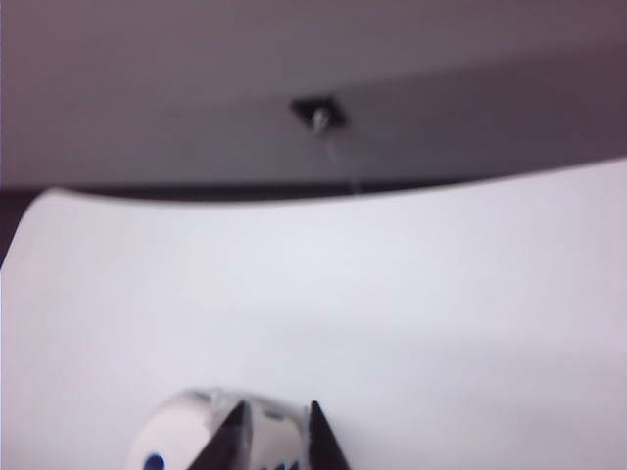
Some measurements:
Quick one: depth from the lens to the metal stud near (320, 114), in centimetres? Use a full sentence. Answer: The metal stud near (320, 114) appears at a camera distance of 86.9 centimetres.
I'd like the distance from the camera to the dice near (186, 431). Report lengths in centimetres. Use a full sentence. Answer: Measured from the camera, the dice near (186, 431) is 26.2 centimetres away.
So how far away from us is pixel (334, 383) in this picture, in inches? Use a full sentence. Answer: From where the picture was taken, pixel (334, 383) is about 12.7 inches away.
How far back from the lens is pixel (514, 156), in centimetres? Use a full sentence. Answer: Pixel (514, 156) sits 87.4 centimetres from the camera.
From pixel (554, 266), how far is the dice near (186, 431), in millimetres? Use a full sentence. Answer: The vector from pixel (554, 266) to the dice near (186, 431) has a length of 248 millimetres.
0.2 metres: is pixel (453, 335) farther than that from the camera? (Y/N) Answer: Y
